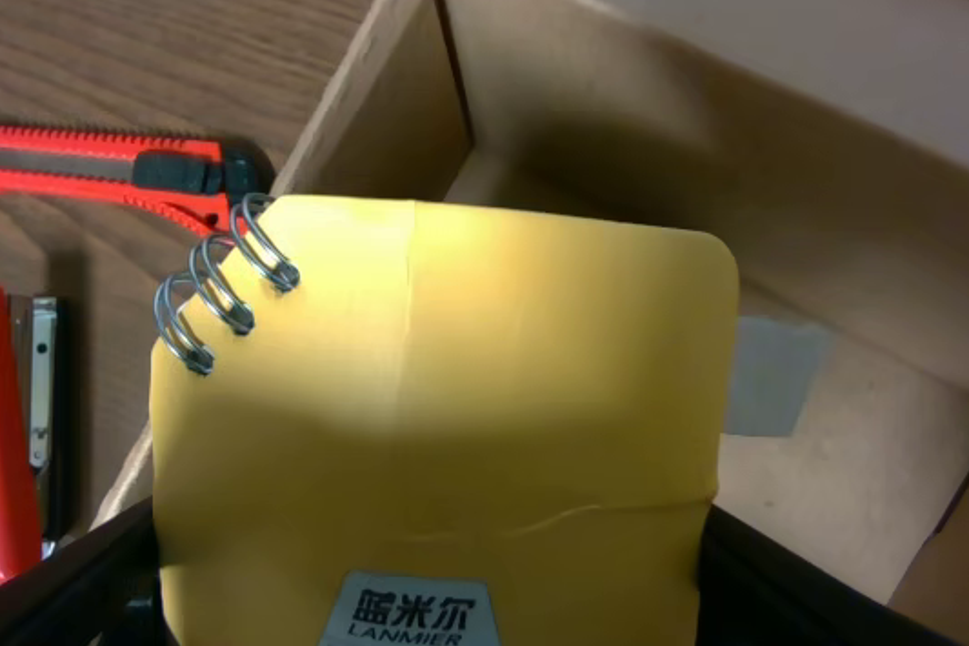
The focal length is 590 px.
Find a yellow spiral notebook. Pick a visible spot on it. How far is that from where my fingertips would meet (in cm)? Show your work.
Where the fingertips would meet: at (422, 536), depth: about 9.5 cm
Yellow spiral notebook: at (435, 448), depth: about 7.9 cm
Ahead = object depth - fingertip depth = 7.9 - 9.5 = -1.6 cm
Right of the fingertips: about 0.2 cm
Down from the fingertips: about -1.8 cm
Distance = sqrt(ahead^2 + right^2 + down^2) = sqrt((-1.6)^2 + 0.2^2 + (-1.8)^2) = 2.4 cm
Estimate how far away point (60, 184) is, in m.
0.230
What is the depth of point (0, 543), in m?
0.193
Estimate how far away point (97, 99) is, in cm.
23.5
